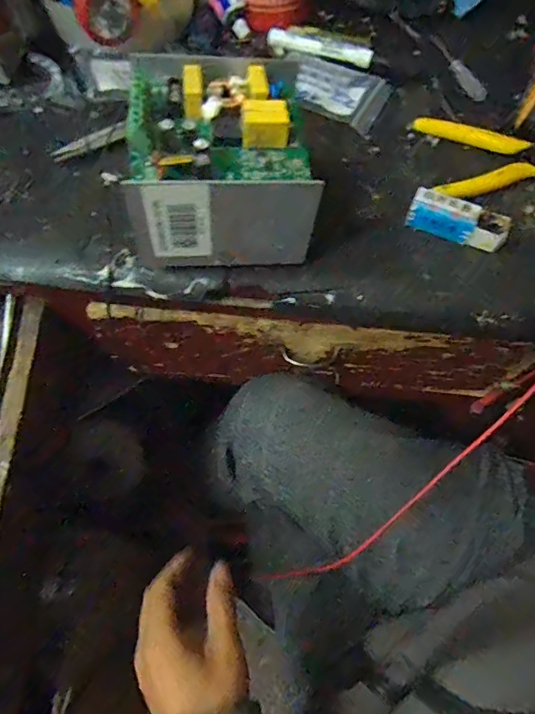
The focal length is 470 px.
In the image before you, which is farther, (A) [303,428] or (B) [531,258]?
(A) [303,428]

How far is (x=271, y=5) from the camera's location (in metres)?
0.433

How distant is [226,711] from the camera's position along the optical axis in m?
0.295

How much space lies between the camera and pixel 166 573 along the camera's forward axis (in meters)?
0.349

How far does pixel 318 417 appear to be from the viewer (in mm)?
433

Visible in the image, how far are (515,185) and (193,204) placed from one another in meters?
0.264

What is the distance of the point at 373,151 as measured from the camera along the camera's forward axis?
1.246ft

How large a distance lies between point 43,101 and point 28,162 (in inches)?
2.46

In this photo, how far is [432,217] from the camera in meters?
0.338

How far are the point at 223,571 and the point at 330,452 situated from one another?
0.445 feet

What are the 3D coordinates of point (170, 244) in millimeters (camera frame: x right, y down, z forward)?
(-60, -69, 292)

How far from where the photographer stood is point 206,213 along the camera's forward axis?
27.2cm

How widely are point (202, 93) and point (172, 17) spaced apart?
0.649ft

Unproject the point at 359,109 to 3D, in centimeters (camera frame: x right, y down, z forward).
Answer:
(7.8, -21.0, 40.3)

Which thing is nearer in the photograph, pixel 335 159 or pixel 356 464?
pixel 335 159

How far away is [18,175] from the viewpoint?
1.180 ft

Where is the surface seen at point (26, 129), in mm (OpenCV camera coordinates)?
(-191, -180, 377)

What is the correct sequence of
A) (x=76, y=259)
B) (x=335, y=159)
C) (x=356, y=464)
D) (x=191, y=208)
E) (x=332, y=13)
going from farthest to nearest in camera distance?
(x=332, y=13) → (x=356, y=464) → (x=335, y=159) → (x=76, y=259) → (x=191, y=208)

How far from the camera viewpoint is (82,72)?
0.393 m

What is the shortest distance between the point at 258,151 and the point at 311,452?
255 millimetres

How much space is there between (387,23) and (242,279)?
1.038 ft

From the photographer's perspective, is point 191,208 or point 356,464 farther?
point 356,464

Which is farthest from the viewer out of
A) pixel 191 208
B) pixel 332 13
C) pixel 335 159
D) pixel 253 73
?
pixel 332 13
